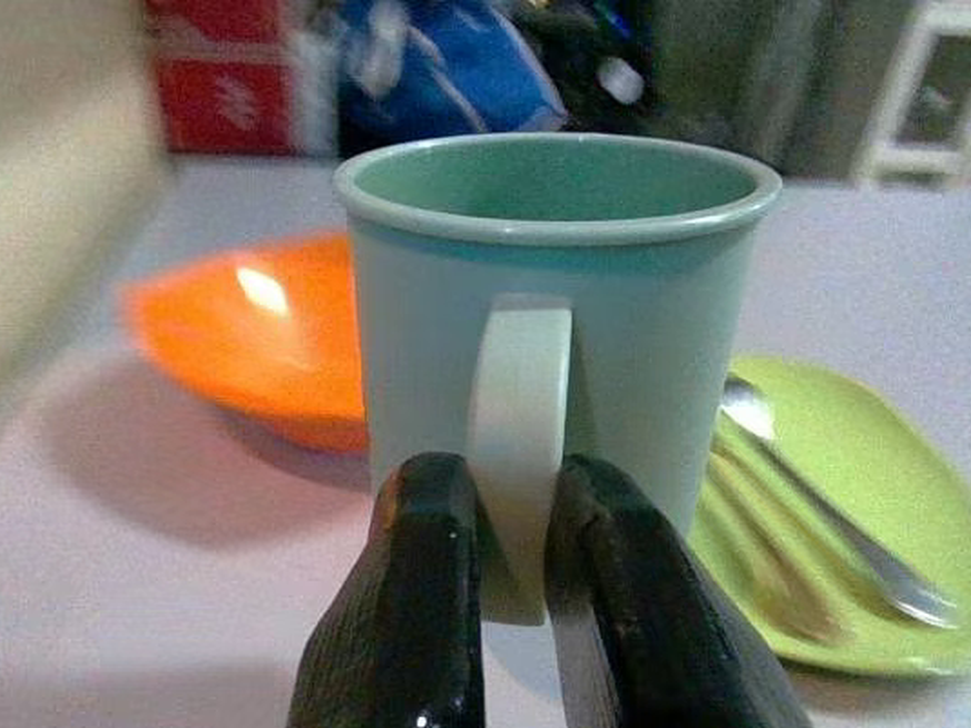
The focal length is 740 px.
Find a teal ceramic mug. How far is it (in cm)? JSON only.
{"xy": [596, 249], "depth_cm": 10.7}
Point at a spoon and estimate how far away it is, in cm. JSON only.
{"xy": [902, 585], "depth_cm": 26.7}
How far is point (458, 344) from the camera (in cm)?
11.8
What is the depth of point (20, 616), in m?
0.245
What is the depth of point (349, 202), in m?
0.126
